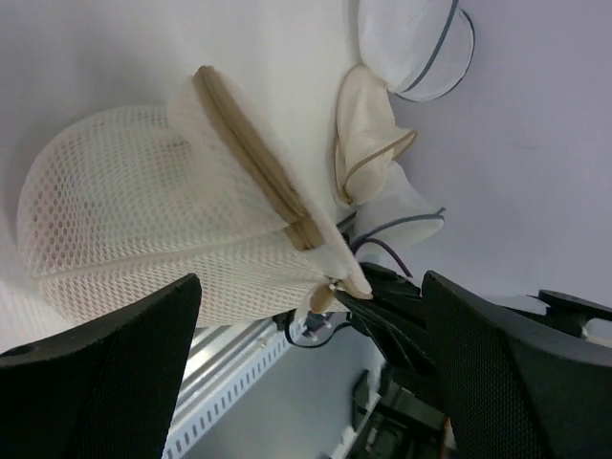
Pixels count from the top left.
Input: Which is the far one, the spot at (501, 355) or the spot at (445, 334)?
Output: The spot at (445, 334) is the farther one.
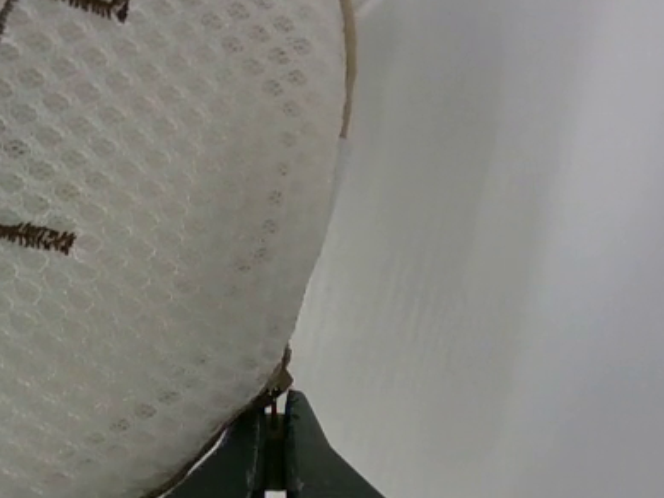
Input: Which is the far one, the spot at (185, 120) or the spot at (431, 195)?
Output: The spot at (431, 195) is the farther one.
